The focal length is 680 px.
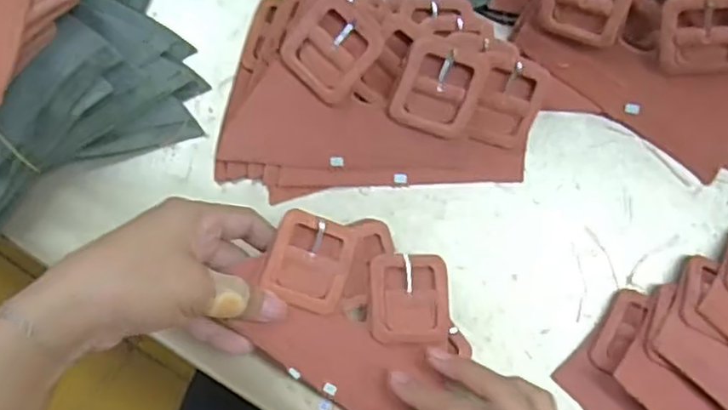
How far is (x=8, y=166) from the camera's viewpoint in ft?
1.29

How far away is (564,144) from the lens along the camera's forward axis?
42.9 centimetres

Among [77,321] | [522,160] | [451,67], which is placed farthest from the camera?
[522,160]

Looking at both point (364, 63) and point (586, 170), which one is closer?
point (364, 63)

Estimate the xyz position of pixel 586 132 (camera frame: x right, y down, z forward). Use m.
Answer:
(0.140, -0.045, 0.431)

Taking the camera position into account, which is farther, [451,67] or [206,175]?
[206,175]

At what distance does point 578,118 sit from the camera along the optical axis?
432 mm

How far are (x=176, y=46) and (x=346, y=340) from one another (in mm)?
217

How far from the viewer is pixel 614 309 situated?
41.1 centimetres

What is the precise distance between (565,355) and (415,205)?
0.423 feet

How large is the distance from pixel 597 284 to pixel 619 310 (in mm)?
20

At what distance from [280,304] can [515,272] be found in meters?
0.15

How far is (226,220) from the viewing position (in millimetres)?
362

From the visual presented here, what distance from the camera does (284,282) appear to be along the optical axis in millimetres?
373

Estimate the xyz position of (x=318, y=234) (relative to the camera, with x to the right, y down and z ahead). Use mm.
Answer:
(-26, 17, 383)

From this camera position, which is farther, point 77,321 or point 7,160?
point 7,160

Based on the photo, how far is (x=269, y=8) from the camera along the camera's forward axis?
0.44 meters

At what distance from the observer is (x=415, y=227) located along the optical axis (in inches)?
16.67

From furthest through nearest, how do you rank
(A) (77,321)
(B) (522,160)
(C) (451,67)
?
(B) (522,160) > (C) (451,67) > (A) (77,321)

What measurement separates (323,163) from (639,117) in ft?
0.65

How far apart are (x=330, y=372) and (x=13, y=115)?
0.783ft

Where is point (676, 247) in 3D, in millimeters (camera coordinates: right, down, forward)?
(192, 27, 420)

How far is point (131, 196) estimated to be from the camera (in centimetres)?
42.2
